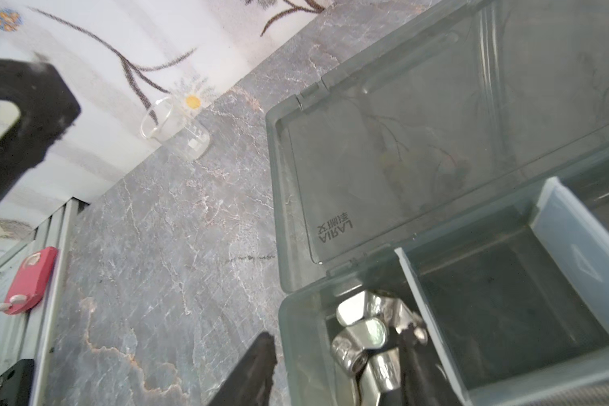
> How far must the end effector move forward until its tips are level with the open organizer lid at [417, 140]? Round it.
0.15 m
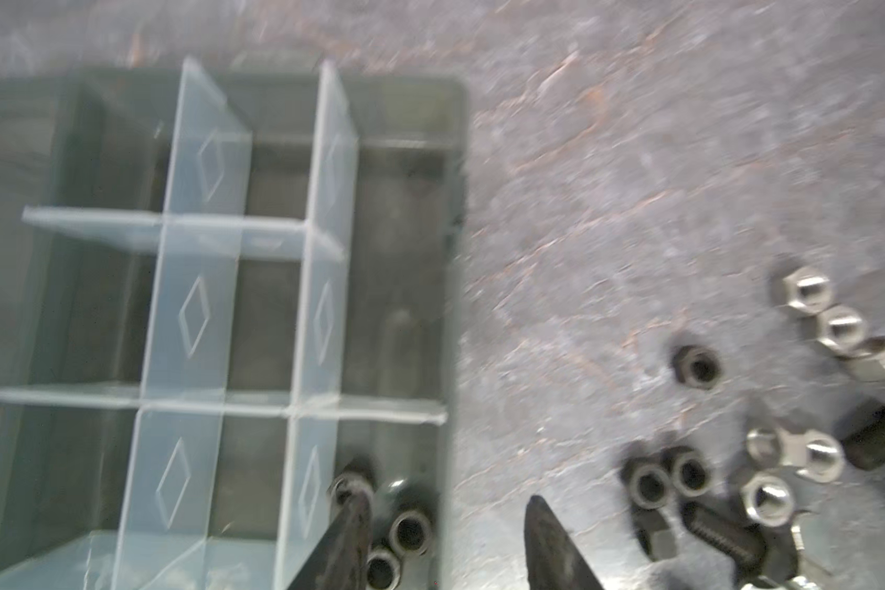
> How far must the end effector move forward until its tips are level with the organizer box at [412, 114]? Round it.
0.15 m
